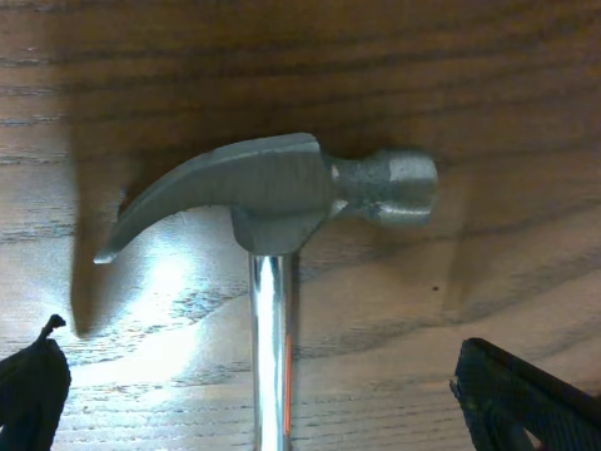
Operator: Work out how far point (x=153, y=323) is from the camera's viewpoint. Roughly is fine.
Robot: around 4 inches
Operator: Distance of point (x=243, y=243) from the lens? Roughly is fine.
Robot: around 3 inches
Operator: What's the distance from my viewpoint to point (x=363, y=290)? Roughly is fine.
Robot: around 4 inches
